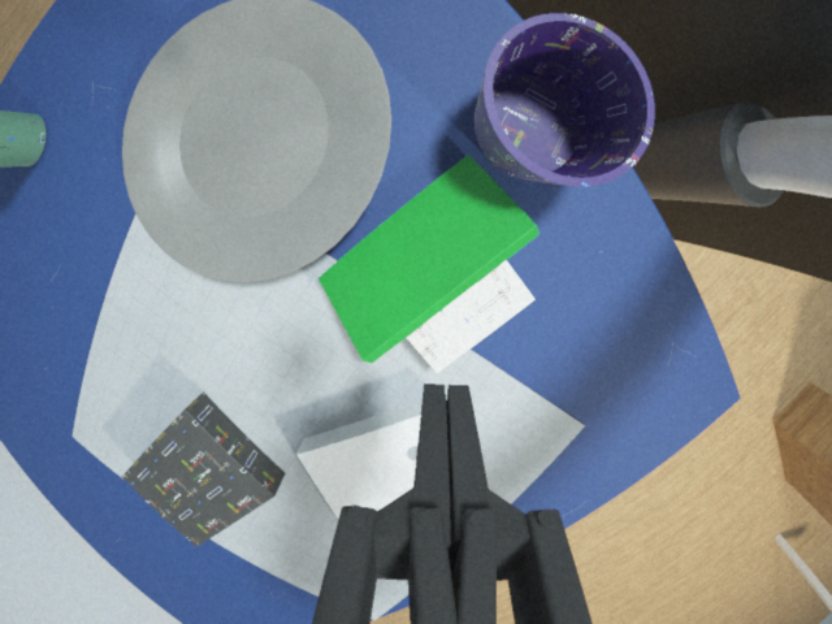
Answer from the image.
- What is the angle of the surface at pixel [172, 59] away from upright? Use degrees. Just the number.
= 66
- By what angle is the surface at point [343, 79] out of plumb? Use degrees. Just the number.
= 66
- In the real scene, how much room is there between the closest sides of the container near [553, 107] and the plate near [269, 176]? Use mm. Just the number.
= 55
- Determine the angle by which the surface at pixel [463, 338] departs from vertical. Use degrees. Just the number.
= 90
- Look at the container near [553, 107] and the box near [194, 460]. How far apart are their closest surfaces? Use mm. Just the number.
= 297
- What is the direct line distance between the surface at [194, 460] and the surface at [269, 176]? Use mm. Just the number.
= 244
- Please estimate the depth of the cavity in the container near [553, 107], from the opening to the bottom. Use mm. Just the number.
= 91
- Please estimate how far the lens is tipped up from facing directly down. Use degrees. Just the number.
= 15
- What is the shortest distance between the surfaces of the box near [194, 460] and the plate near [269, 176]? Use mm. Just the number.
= 110
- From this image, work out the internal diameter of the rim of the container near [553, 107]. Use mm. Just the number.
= 86
